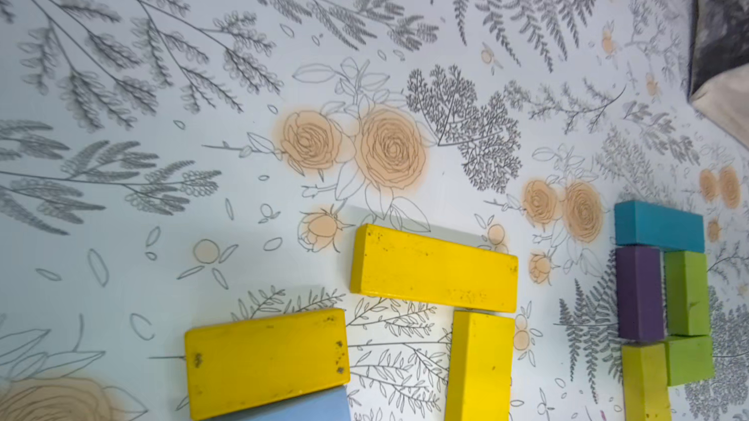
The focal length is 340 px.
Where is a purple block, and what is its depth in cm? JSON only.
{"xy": [638, 258], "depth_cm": 23.3}
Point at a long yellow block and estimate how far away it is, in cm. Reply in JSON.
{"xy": [403, 265], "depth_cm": 15.7}
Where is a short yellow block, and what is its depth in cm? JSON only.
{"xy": [480, 355], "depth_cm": 17.2}
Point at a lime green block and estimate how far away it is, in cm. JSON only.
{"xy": [685, 265], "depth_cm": 25.7}
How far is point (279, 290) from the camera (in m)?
0.148
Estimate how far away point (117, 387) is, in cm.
12.2
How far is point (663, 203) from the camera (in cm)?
27.5
